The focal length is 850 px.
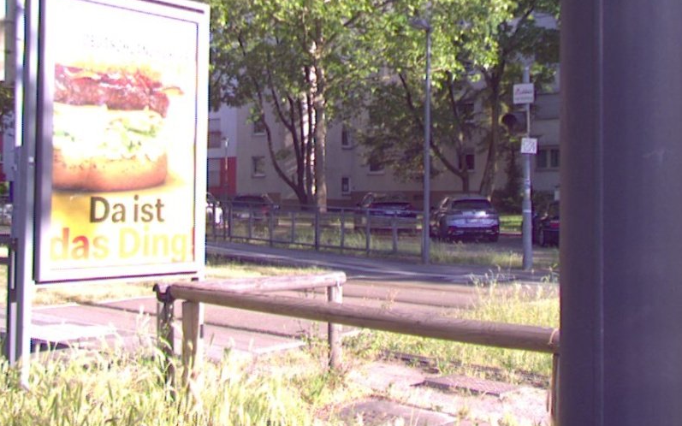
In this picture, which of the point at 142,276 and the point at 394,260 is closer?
the point at 142,276

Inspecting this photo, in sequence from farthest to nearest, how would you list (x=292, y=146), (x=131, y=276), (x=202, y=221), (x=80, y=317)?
(x=292, y=146)
(x=80, y=317)
(x=202, y=221)
(x=131, y=276)

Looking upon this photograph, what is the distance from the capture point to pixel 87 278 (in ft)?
18.1

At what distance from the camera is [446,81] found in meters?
38.9

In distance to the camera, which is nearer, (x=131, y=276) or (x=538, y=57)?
(x=131, y=276)

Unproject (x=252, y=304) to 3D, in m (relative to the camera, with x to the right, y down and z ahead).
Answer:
(-1.14, 1.13, 10.82)

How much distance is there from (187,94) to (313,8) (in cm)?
2210

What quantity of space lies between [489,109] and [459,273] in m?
28.9

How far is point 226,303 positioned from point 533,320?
4.02 meters

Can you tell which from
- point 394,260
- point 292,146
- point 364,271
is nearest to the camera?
point 364,271

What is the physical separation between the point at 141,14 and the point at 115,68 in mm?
445

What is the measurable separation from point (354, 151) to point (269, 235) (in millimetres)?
34673

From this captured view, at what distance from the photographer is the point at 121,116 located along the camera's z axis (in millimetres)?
5698

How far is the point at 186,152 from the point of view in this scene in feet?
20.1

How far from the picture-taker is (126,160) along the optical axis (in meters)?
5.74

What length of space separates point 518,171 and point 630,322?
123 ft

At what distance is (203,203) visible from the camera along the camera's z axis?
618 cm

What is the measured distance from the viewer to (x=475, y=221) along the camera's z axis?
26.0 meters

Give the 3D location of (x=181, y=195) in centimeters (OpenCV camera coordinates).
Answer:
(-114, -13, 608)

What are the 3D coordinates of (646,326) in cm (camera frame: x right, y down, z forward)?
(294, 106, 840)

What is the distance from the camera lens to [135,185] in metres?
5.72

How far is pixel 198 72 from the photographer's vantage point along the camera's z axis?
619 centimetres

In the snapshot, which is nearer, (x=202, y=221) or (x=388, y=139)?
(x=202, y=221)
